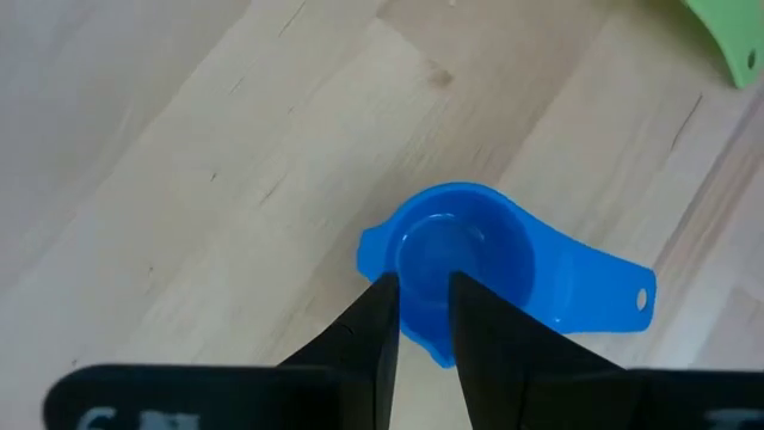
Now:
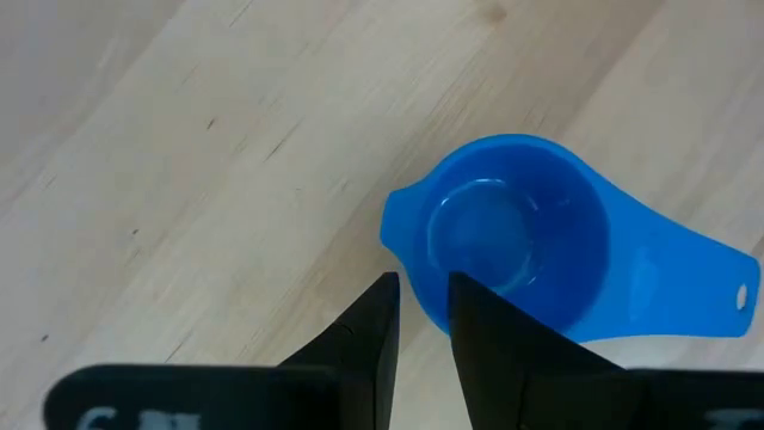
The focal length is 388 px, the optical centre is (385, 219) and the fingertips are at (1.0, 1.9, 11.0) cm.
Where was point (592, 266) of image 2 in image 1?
[524, 283]
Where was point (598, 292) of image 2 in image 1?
[528, 301]
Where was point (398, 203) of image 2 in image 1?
[369, 239]
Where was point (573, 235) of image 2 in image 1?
[510, 259]
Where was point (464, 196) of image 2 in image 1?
[424, 229]
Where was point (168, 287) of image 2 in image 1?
[181, 312]
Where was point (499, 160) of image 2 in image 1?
[450, 201]
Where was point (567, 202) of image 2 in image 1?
[503, 233]
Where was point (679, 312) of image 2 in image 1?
[592, 314]
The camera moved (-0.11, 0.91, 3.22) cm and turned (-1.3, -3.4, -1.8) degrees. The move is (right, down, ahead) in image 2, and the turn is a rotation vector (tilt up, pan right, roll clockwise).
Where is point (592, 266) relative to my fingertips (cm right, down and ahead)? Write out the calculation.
In image 1: (524, 283)
Lens distortion: small
With the camera's turn undone = (524, 283) rotated by (1.3, 3.4, 1.8) degrees = (548, 280)
Parallax in x = 548 - 592 = -44 px
Pixels from centre = 548 - 385 = 163 px
Depth = (focal length * move right - pixels from centre * move ahead) / parallax = (388 * (-0.11) - 163 * 3.22) / (-44) = (-42.68 - 524.86) / (-44) = -567.54 / (-44) = 12.9 cm
Right of the camera = (x - centre x) * depth / focal length = (592 - 385) * 12.9 / 388 = 6.9 cm
Down from the camera = (y - centre y) * depth / focal length = (266 - 219) * 12.9 / 388 = 1.6 cm
Offset = (right, down, depth) - fingertips = (6.9, 1.6, 12.9) - (1.0, 1.9, 11.0) = (5.9, -0.3, 1.9) cm
Is that point where the fingertips would close? no
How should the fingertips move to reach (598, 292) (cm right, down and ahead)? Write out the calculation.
In image 1: (528, 301)
Lens distortion: small
With the camera's turn undone = (528, 301) rotated by (1.3, 3.4, 1.8) degrees = (551, 299)
Parallax in x = 551 - 598 = -47 px
Pixels from centre = 551 - 385 = 166 px
Depth = (focal length * move right - pixels from centre * move ahead) / parallax = (388 * (-0.11) - 166 * 3.22) / (-47) = (-42.68 - 534.52) / (-47) = -577.2 / (-47) = 12.3 cm
Right of the camera = (x - centre x) * depth / focal length = (598 - 385) * 12.3 / 388 = 6.8 cm
Down from the camera = (y - centre y) * depth / focal length = (292 - 219) * 12.3 / 388 = 2.3 cm
Offset = (right, down, depth) - fingertips = (6.8, 2.3, 12.3) - (1.0, 1.9, 11.0) = (5.8, 0.4, 1.3) cm
Is that point where the fingertips would close? no
